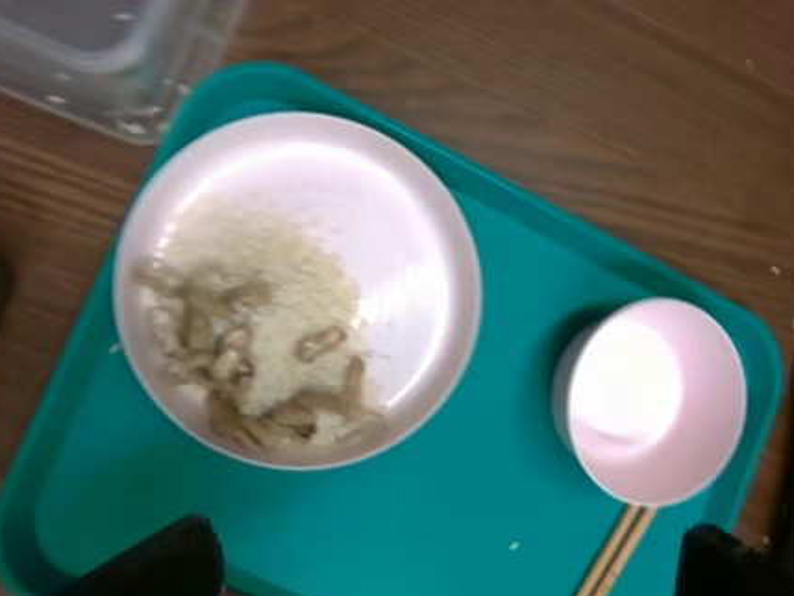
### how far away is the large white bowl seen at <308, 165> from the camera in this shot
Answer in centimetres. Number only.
32.4

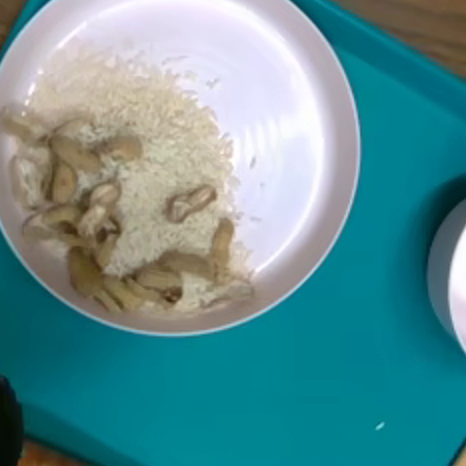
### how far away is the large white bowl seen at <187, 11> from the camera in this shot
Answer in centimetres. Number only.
33.1

